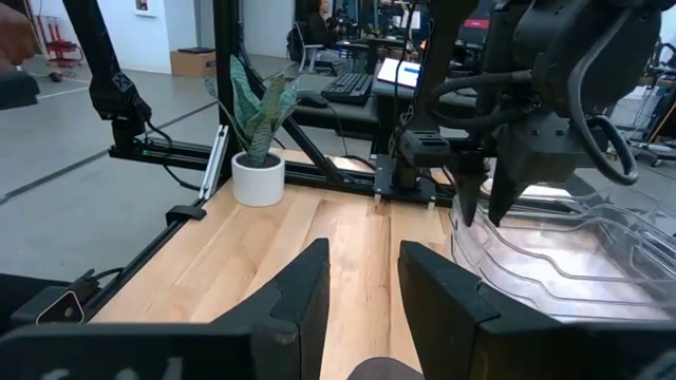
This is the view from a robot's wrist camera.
Query: Seen from the camera, which is farther off, point (396, 144) or point (418, 297)?
Result: I'd go with point (396, 144).
Query: Is point (151, 15) farther from the camera than point (255, 244)? Return a boolean.
Result: True
Query: How far is point (119, 249) from where the picture was taken? Use centimeters.
Result: That's 174.9 cm.
